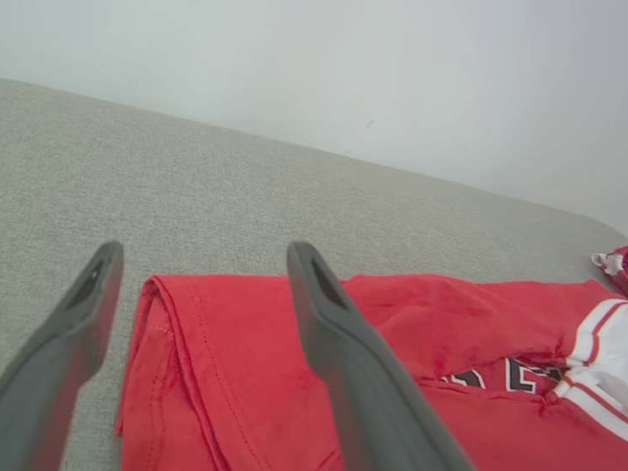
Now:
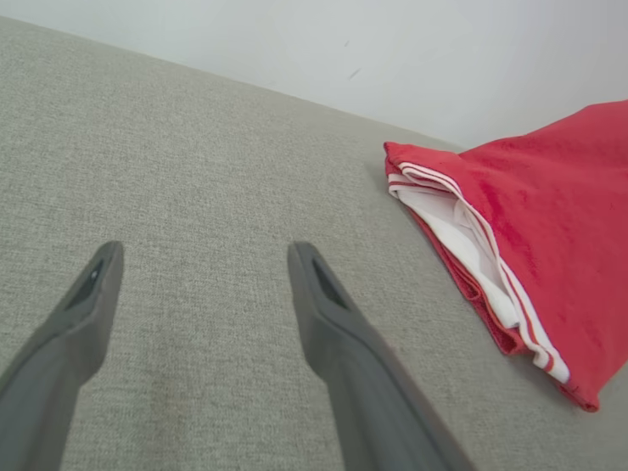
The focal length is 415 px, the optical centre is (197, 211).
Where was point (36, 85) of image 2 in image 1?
[114, 161]
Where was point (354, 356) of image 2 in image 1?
on the gripper
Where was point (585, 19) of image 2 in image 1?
[585, 66]
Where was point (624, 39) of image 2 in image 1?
[623, 81]
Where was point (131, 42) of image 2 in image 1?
[170, 103]
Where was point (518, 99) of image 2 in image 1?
[526, 140]
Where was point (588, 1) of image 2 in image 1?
[586, 50]
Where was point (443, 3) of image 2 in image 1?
[450, 59]
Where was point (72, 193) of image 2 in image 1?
[159, 254]
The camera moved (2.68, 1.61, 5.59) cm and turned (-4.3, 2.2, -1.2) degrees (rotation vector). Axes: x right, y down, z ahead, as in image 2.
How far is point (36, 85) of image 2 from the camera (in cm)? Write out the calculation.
In image 1: (114, 161)
Lens distortion: small
Corrected for the turn = (114, 161) rotated by (4.3, -2.2, 1.2) degrees = (98, 127)
Shift in x = 98 - 36 = 62 px
Pixels from centre = 98 - 197 = -99 px
Depth = (focal length * move right - pixels from centre * move ahead) / shift = (415 * 2.68 - (-99) * 5.59) / 62 = (1112.2 - (-553.41)) / 62 = 1665.61 / 62 = 26.9 cm
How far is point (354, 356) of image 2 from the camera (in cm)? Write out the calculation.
In image 1: it moves with the camera, so can't triangulate
Depth by eye ~ 7.0 cm
